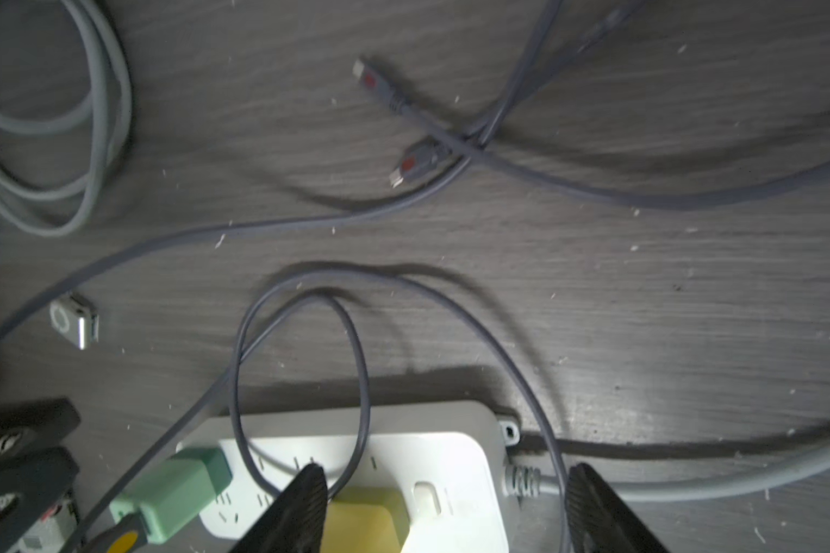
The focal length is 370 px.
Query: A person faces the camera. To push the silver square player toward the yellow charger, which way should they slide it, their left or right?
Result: left
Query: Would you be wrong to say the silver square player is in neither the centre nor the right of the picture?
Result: no
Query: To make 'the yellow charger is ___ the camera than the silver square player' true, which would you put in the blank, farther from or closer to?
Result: closer to
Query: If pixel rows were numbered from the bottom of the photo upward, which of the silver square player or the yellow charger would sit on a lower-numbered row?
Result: the yellow charger
